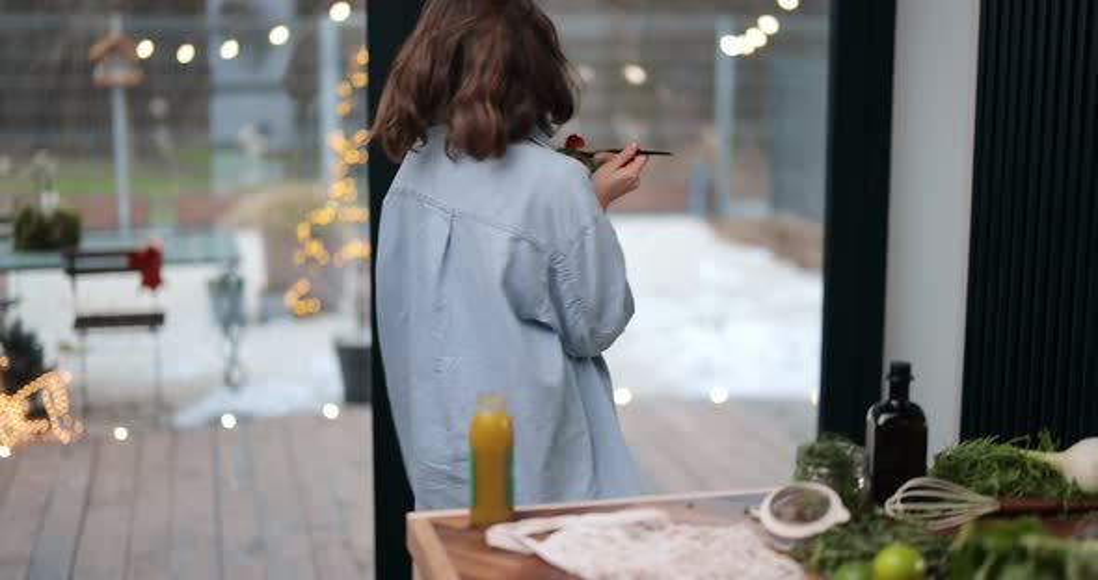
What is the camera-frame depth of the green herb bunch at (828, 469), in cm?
191.9
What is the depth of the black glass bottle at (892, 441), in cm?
198.1
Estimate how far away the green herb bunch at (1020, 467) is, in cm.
203.7
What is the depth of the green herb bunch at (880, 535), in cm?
178.2
